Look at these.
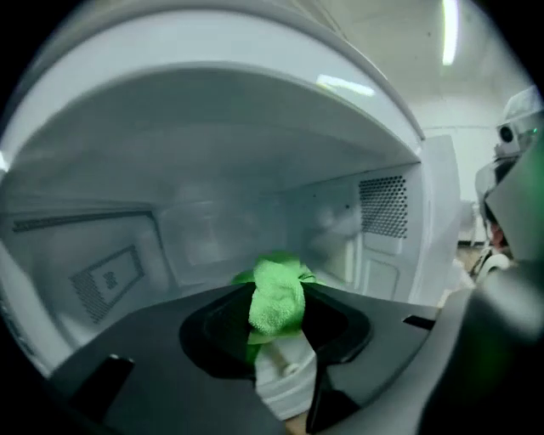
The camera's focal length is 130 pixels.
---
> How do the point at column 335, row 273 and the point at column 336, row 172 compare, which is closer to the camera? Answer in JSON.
{"estimate": "point at column 336, row 172"}
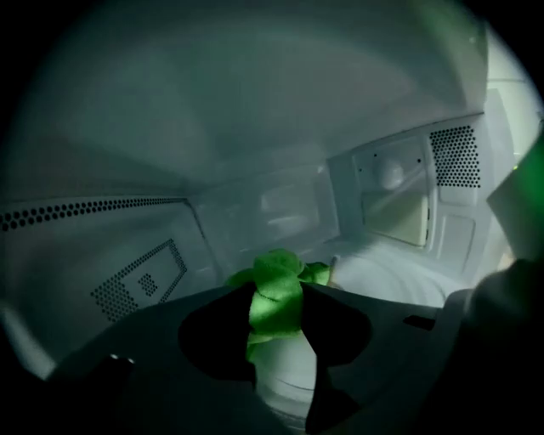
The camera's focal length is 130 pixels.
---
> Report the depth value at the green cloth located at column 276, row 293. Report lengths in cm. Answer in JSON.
{"estimate_cm": 8.1}
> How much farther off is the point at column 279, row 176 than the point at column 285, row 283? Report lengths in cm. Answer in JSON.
{"estimate_cm": 15.2}
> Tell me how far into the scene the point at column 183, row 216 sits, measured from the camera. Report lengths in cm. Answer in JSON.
{"estimate_cm": 17.7}
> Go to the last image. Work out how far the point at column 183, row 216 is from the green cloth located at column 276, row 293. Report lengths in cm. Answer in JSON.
{"estimate_cm": 18.1}
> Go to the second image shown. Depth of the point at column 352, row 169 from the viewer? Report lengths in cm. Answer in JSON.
{"estimate_cm": 19.4}
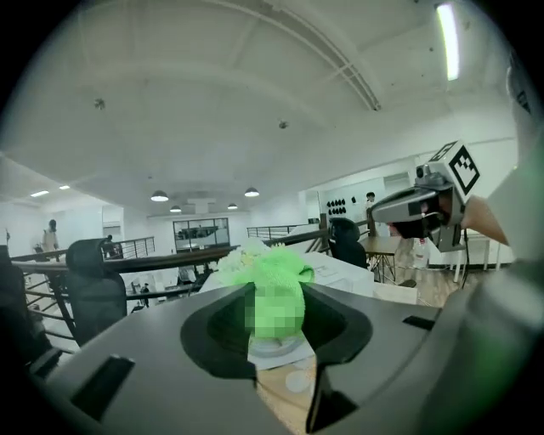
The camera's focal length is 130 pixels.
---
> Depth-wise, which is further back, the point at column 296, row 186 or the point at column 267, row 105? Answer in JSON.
{"estimate": "point at column 296, row 186"}
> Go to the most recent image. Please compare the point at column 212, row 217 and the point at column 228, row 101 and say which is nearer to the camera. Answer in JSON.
{"estimate": "point at column 228, row 101"}
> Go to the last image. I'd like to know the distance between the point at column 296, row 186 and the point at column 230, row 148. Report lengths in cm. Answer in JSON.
{"estimate_cm": 250.8}
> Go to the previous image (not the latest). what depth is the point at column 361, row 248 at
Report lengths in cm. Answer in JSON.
{"estimate_cm": 19.4}
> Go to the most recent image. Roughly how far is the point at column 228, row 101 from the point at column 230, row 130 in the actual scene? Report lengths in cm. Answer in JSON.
{"estimate_cm": 80.1}
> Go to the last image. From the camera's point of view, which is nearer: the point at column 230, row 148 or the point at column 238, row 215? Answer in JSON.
{"estimate": "point at column 230, row 148"}
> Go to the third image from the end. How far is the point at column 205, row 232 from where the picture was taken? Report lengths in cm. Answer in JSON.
{"estimate_cm": 24.8}
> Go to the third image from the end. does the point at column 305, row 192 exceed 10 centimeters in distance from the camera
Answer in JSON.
{"estimate": true}
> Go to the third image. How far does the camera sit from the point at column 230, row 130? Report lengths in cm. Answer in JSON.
{"estimate_cm": 275.5}
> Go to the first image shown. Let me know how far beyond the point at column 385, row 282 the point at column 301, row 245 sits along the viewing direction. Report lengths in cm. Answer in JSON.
{"estimate_cm": 15.0}
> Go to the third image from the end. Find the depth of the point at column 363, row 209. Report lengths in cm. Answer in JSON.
{"estimate_cm": 12.2}
